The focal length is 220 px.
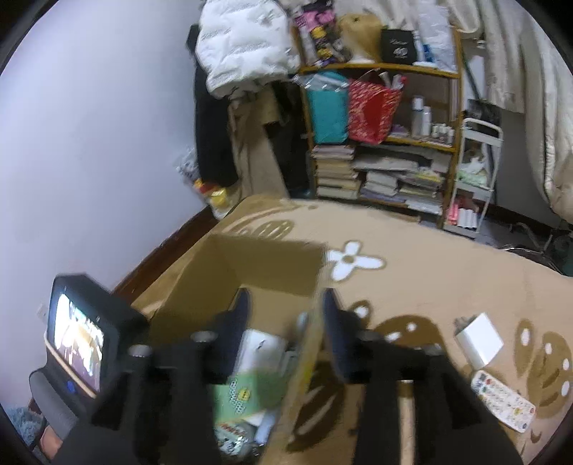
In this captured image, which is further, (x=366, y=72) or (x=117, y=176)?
(x=117, y=176)

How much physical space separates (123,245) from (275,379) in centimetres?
108.3

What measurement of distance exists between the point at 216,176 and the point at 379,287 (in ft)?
2.993

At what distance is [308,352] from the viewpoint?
15.4 cm

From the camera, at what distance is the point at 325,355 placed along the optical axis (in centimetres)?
23.3

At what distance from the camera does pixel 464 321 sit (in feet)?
0.706

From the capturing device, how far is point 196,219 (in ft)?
4.046

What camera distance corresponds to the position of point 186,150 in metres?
1.043

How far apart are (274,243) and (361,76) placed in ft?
2.687

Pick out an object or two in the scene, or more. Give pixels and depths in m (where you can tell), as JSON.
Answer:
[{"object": "white trolley", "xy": [476, 179]}, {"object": "white adapter", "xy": [480, 339]}, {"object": "green packet", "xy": [243, 393], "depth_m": 0.184}, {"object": "wooden bookshelf", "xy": [383, 143], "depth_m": 0.851}]

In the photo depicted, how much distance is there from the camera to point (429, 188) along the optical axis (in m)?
0.865

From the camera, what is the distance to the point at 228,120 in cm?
85.9

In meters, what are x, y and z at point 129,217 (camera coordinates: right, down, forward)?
(-0.782, -0.098, 0.897)

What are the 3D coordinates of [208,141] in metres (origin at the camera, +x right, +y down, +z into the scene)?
(-0.354, -0.436, 0.889)

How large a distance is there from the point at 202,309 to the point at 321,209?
0.327m

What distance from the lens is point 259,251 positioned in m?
0.254

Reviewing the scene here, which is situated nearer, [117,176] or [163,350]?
[163,350]

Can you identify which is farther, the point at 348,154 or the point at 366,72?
the point at 348,154
